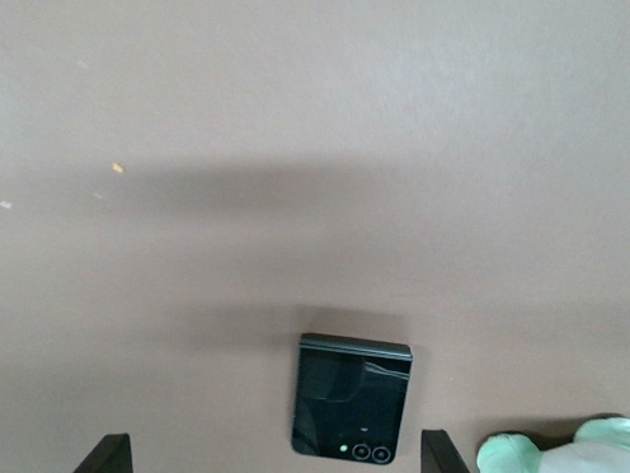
How far from the spot at [480, 141] is the spot at [42, 247]? Report lengths in centimetres. Answer in JSON.

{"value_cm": 28.1}

From the camera, how far is the spot at [3, 238]? Report lengths in centimetres. Answer in JSON.

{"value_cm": 31.8}

Depth estimate for the spot at [42, 247], please. Report lengths in centimetres. Answer in JSON.

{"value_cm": 31.7}

Please tell me the depth of the spot at [310, 450] as seen from the camera. Report lengths in centimetres. Answer in JSON.

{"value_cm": 31.5}

Give the 3D distance separating the spot at [3, 238] and the spot at [236, 144]. Report lengths in centimetres. Answer in JSON.

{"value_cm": 17.0}

What is the depth value of the spot at [480, 141]? Report lengths in centimetres. Answer in JSON.

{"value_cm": 28.3}

